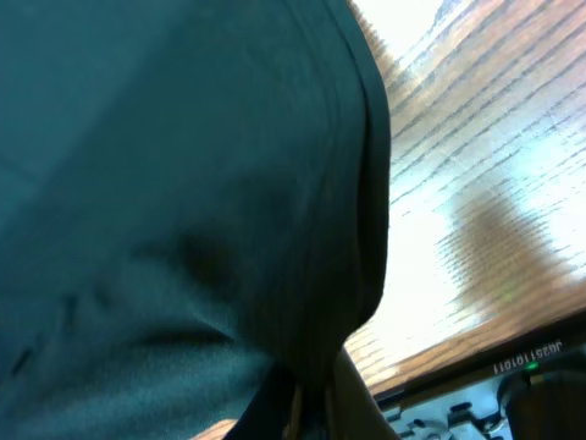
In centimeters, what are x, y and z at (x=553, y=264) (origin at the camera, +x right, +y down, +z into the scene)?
(15.8, 2.7, 23.1)

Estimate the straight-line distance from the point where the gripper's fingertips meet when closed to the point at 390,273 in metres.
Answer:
0.177

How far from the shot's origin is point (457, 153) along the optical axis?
0.215 m

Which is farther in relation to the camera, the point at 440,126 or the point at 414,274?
the point at 414,274

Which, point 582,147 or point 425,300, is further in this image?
point 425,300

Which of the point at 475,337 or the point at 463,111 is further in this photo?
the point at 475,337

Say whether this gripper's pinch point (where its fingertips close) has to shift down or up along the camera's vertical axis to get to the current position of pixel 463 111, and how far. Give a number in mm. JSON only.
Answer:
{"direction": "up", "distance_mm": 91}

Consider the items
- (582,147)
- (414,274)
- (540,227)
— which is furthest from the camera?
(414,274)

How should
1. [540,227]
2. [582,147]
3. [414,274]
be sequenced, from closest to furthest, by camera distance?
[582,147] → [540,227] → [414,274]

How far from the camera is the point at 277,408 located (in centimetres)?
6.2

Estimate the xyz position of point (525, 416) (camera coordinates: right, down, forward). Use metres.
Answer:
(0.127, 0.107, 0.207)

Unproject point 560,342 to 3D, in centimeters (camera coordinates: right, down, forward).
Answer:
(16.8, 7.7, 23.8)

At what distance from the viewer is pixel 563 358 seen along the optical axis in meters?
0.238

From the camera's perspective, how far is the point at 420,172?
22.5 cm

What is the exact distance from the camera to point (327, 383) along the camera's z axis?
7.1cm

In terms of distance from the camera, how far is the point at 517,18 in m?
0.179

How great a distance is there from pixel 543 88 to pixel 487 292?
0.129 m

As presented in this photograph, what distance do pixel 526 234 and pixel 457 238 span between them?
0.039 metres

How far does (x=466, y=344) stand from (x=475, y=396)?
0.036m

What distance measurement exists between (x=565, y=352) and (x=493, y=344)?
0.139 ft

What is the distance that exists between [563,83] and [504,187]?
0.194ft

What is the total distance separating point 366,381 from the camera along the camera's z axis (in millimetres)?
293

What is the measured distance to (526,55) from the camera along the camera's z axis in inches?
7.27

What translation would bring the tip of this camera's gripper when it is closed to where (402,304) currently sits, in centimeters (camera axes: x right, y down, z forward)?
(7.2, 2.4, 17.7)

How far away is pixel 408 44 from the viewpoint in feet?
0.640

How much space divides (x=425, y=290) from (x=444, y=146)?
100mm
